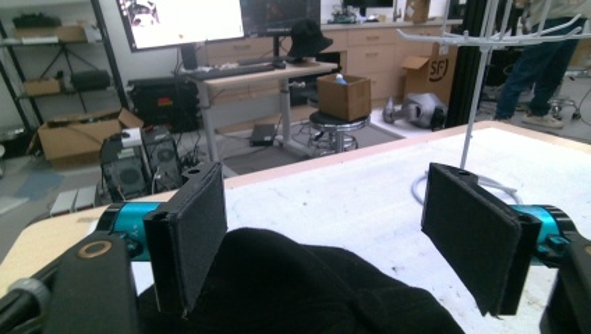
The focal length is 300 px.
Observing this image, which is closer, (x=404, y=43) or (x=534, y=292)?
(x=534, y=292)

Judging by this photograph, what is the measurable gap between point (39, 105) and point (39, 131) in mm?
769

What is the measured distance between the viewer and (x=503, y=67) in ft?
10.72

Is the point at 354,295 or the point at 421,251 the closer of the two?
the point at 354,295

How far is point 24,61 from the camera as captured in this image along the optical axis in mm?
2429

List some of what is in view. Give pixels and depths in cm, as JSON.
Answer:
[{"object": "black fabric", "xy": [300, 285], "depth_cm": 16.5}]

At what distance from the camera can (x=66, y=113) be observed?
258.7 centimetres

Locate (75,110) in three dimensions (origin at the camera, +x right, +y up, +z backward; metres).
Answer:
(-1.897, 0.483, -2.605)

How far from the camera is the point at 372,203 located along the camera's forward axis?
0.41 m

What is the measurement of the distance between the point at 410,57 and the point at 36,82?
330.6 cm

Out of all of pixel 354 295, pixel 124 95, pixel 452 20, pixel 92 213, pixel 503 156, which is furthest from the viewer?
pixel 452 20

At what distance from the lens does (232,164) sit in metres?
2.05

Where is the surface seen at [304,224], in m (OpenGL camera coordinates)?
(0.013, -0.073, -0.374)

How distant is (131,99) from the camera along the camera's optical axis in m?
2.46

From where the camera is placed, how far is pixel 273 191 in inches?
17.87

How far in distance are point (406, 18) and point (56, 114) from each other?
344.8 centimetres

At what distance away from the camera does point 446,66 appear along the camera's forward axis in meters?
2.87

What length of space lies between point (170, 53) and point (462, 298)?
302.4 centimetres
